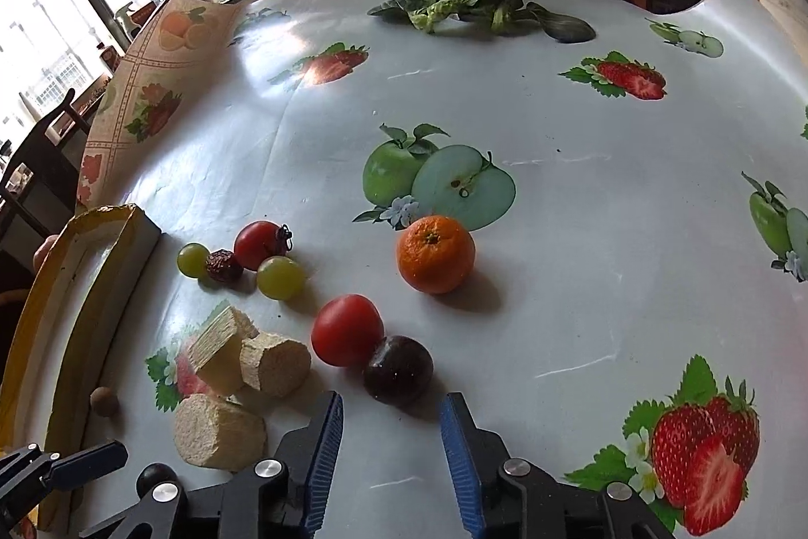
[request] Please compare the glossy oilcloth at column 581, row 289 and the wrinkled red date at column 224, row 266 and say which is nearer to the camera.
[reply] It looks like the glossy oilcloth is nearer.
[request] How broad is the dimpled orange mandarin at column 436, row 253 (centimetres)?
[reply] 3.4 centimetres or so.
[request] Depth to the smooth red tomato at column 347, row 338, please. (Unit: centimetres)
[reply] 14.4 centimetres from the camera.
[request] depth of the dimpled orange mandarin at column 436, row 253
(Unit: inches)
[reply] About 5.7 inches from the camera.
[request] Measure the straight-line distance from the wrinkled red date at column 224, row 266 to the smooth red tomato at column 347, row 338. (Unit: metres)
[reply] It's about 0.105 metres.
